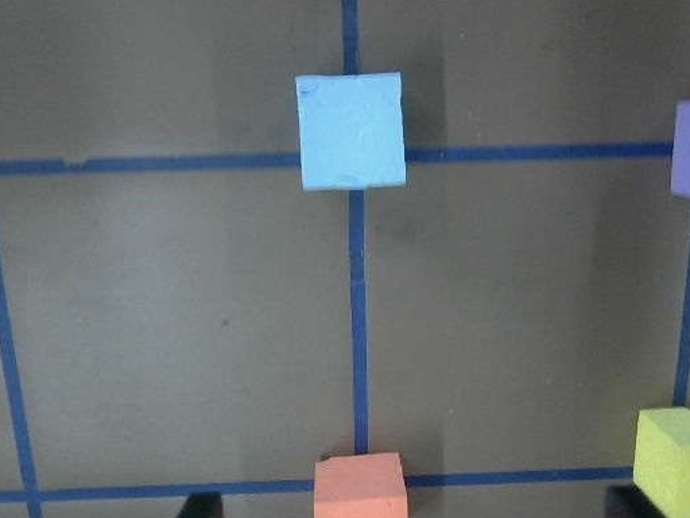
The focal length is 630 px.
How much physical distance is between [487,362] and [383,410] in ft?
0.268

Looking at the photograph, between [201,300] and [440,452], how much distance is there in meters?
0.203

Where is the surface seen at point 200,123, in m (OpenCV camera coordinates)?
(-0.093, -0.087, 0.409)

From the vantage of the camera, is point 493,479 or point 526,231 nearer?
point 526,231

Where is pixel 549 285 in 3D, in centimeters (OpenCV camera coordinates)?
(14.2, 1.8, 43.0)

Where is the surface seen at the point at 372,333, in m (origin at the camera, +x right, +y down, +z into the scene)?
(0.019, 0.052, 0.435)

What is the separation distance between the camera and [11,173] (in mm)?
413

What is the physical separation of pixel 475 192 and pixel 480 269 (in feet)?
0.173

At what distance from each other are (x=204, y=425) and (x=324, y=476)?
9.4 centimetres

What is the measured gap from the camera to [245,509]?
1.505 feet

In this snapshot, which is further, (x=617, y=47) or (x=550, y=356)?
(x=550, y=356)

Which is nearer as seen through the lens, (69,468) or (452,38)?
(452,38)

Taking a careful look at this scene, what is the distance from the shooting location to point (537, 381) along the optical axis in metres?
0.443

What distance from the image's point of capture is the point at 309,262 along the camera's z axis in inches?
16.77

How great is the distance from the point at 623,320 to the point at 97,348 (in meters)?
0.367

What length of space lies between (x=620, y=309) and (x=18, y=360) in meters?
0.420

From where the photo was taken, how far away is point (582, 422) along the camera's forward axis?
44.9 cm

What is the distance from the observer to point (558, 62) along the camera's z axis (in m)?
0.402

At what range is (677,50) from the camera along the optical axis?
15.75 inches

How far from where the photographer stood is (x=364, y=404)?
1.459ft

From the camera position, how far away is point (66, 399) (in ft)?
1.446
